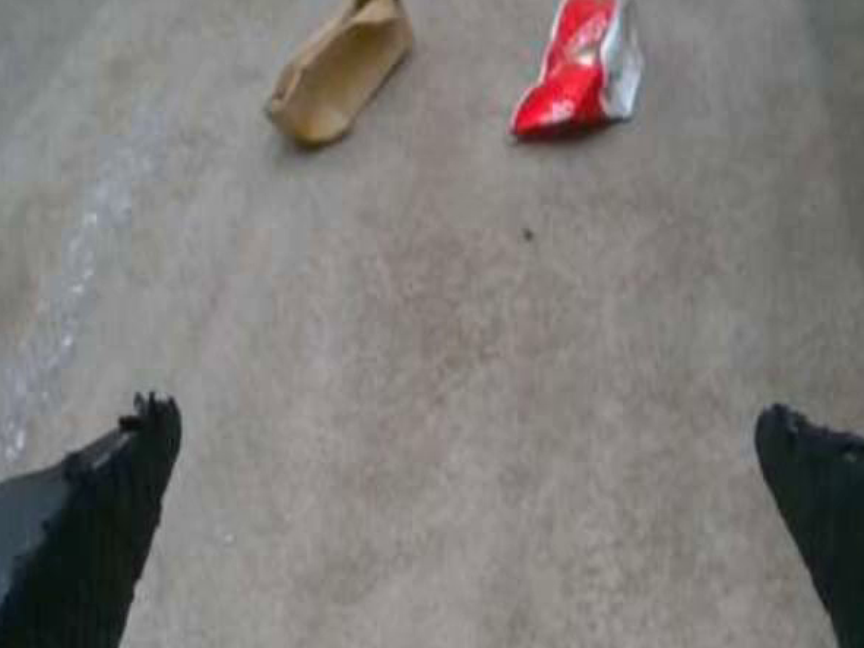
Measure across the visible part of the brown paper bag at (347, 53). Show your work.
Real span ≈ 7.1 cm
Edge pixels: (317, 33), (384, 77)
Apparent span = √((384 - 317)² + (77 - 33)²) = 80 px
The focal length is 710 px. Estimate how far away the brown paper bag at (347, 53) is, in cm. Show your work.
Distance from the camera = focal length · real span / apparent span = 710 · 7.1 / 80 = 63.0 cm
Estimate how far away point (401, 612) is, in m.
0.409
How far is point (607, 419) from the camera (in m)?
0.463
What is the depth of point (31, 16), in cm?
85.5
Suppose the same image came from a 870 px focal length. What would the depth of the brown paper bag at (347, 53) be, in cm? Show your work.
Distance from the camera = focal length · real span / apparent span = 870 · 7.1 / 80 = 77.2 cm
